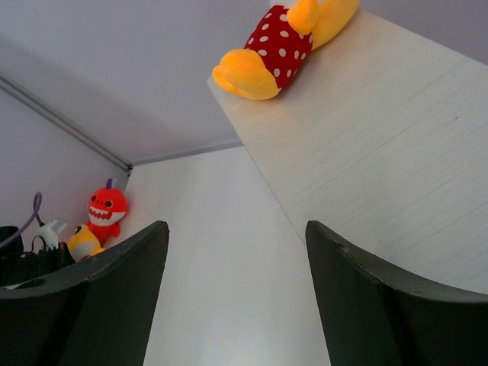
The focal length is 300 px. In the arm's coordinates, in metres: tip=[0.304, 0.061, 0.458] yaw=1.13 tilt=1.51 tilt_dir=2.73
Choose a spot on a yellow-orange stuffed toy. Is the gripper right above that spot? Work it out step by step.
Yellow-orange stuffed toy: pixel (255, 72)
Where the gripper would land: (301, 283)
Gap right in the picture ~ -0.002 m
Gap up in the picture ~ 0.180 m
Picture right, in the arm's axes = (cos(yaw), sin(yaw)) = (cos(1.13), sin(1.13)) = (0.427, 0.904)
Picture up, in the arm's axes = (-sin(yaw), cos(yaw)) = (-0.904, 0.427)
Move = gap right * picture right + gap up * picture up = -0.002 * (0.427, 0.904) + 0.180 * (-0.904, 0.427) = (-0.164, 0.075) m
New position = tip + move = (0.304, 0.061) + (-0.164, 0.075) = (0.140, 0.136) m
Distance to move = sqrt((-0.164)**2 + 0.075**2) = 0.180 m
Lined up (within 0.02 m)? 0.180 >= 0.02, so no
